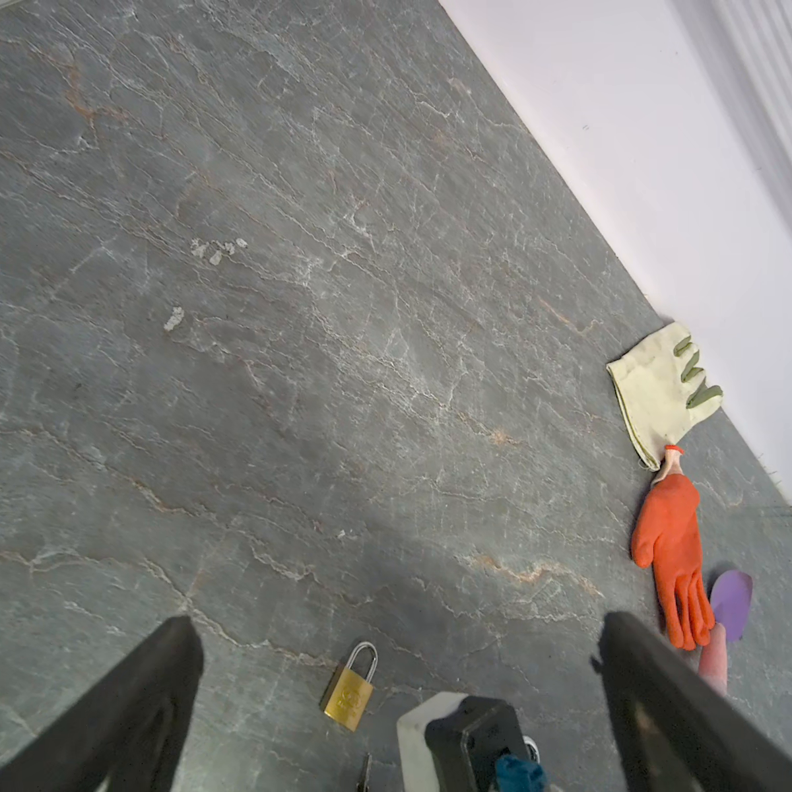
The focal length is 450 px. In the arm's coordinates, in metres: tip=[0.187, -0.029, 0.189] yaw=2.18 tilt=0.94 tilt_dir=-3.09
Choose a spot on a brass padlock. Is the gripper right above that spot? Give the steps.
Brass padlock: pixel (349, 691)
Going straight down, the gripper lands at: (182, 581)
Offset right in the image ~ 0.096 m
Offset up in the image ~ -0.061 m
Image right, in the arm's axes = (cos(yaw), sin(yaw)) = (cos(2.18), sin(2.18)) = (-0.572, 0.820)
Image up, in the arm's axes = (-sin(yaw), cos(yaw)) = (-0.820, -0.572)
Move = offset right * image right + offset up * image up = 0.096 * (-0.572, 0.820) + (-0.061) * (-0.820, -0.572) = (-0.005, 0.114) m
Target = tip + move = (0.187, -0.029) + (-0.005, 0.114) = (0.182, 0.085) m
Length of the move = sqrt((-0.005)**2 + 0.114**2) = 0.114 m
Lined up (within 0.02 m)? 0.114 >= 0.02, so no
